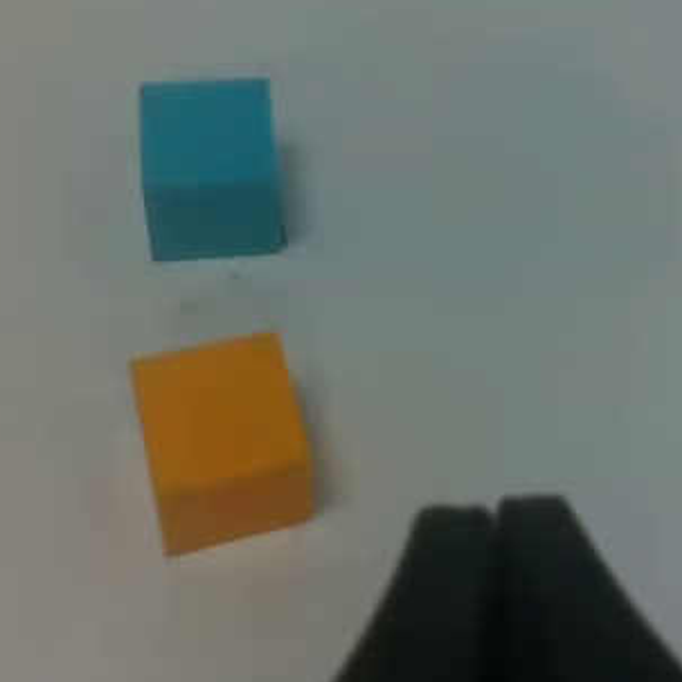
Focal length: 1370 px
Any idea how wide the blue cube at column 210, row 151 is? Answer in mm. Something like 39 millimetres.
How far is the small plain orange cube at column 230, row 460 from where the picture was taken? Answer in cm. Roughly 35.1 centimetres from the viewpoint.
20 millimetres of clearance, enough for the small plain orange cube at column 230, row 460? Nope
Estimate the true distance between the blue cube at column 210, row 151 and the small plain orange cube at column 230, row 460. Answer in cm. That's roughly 10.6 centimetres.
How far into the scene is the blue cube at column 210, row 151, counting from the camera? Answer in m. It's 0.416 metres away.
